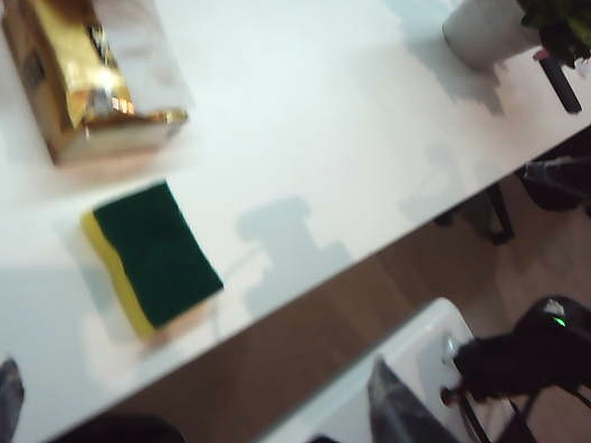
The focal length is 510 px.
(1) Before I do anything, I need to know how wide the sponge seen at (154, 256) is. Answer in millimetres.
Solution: 70 mm, roughly.
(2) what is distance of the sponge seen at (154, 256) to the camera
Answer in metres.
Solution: About 0.38 m from the camera.
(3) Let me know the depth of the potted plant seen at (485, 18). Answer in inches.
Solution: Close to 34 in.
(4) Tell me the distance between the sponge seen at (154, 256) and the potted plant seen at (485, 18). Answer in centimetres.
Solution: Somewhere around 76 cm.
